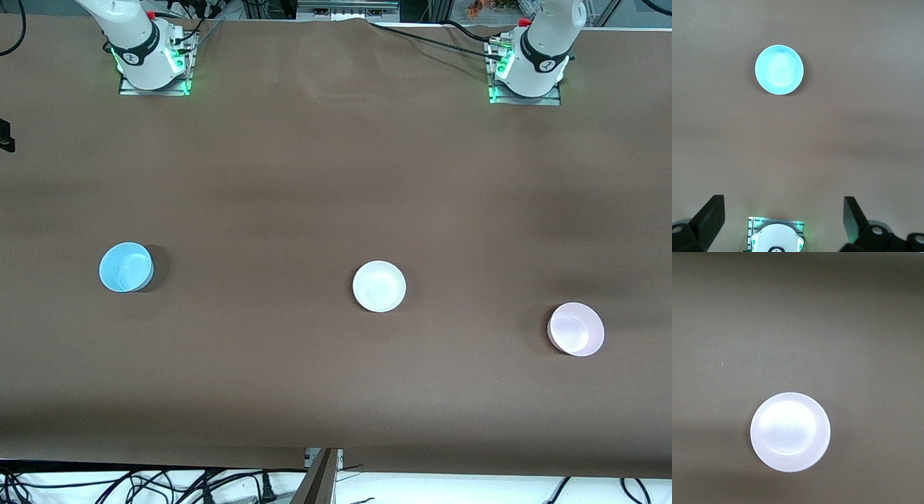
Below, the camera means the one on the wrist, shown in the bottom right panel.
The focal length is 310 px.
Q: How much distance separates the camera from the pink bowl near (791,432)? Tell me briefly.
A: The pink bowl near (791,432) sits 49.5 cm from the camera.
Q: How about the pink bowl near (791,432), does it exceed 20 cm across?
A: Nope
